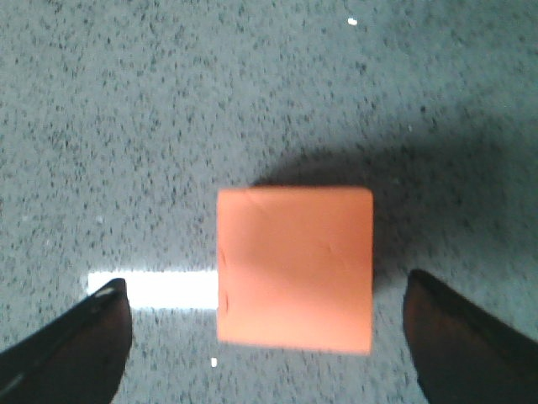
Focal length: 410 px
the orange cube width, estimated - 6 centimeters.
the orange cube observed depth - 16 centimeters.
